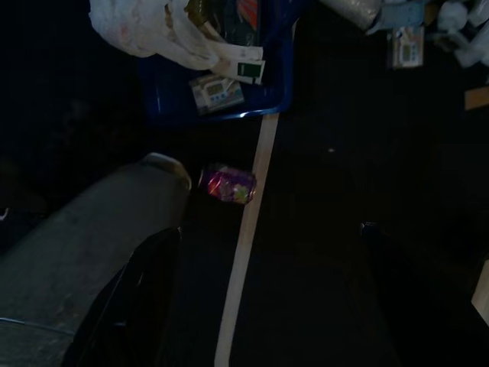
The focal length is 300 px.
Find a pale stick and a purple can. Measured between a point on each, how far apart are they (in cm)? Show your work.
Pale stick: pixel (244, 252), depth ≈ 63.9 cm
Purple can: pixel (228, 183), depth ≈ 56.2 cm
Offset in the image plane ≈ 15.0 cm
Depth offset = 63.9 − 56.2 = 7.7 cm
Straight-line distance = √(offset in the image plane² + depth offset²) = √(15.0² + 7.7²) = 16.9 cm
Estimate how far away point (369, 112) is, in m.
0.612
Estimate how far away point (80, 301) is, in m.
0.108
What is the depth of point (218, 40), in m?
0.497
